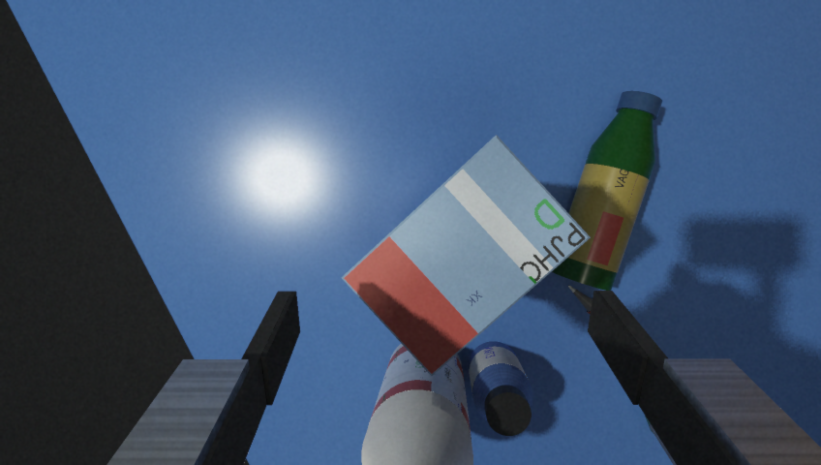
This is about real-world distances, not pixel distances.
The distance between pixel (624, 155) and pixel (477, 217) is 23.1 cm.
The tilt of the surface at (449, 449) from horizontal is 64°.
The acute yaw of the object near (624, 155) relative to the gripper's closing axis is 73°.
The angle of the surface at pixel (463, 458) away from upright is 26°.
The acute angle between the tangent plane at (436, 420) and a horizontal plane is 64°.
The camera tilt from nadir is 5°.
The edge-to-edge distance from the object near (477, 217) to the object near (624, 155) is 4.6 cm.
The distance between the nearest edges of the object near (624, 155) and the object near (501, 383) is 7.4 cm.
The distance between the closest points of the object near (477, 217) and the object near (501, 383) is 7.1 cm.
